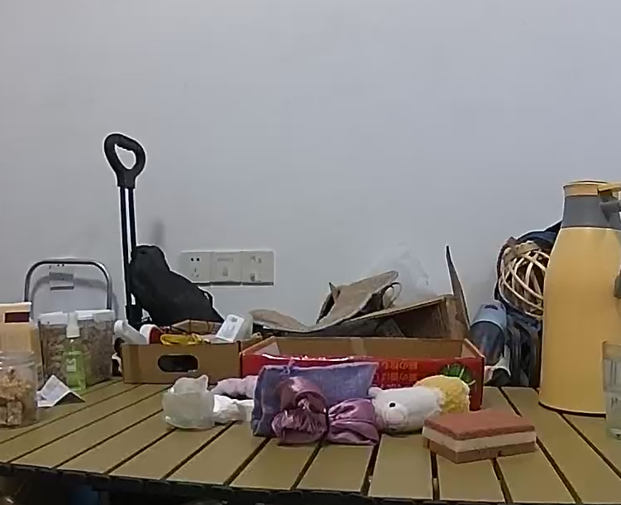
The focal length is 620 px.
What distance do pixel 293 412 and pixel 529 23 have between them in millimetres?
1381

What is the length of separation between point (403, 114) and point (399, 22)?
27.2 cm

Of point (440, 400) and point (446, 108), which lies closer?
point (440, 400)

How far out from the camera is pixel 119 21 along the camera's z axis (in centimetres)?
173.1

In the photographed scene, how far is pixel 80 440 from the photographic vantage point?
2.074 feet

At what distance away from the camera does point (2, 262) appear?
174.6 cm

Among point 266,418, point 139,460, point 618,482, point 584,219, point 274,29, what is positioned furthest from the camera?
point 274,29

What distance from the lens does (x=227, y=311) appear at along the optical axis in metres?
1.635

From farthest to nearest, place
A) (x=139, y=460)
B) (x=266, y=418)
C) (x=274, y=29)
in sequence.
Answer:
1. (x=274, y=29)
2. (x=266, y=418)
3. (x=139, y=460)

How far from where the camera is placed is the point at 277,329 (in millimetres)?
1169

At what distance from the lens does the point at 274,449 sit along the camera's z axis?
60.6 cm

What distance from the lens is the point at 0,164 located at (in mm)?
1764

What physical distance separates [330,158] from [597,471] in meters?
1.212

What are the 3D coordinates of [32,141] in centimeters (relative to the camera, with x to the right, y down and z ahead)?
(-84.5, -37.2, 175.0)

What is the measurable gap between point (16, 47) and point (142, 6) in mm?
454

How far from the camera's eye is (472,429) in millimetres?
563

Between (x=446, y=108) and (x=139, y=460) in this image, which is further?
(x=446, y=108)

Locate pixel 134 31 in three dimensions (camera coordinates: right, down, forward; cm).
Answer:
(-51.7, -68.1, 172.1)

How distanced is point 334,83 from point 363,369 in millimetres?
1110

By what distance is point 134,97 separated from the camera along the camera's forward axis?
1.708 m

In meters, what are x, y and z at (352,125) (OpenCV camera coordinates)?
(0.110, -0.339, 1.607)

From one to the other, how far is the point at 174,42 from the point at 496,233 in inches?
41.07

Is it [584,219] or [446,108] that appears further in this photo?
[446,108]
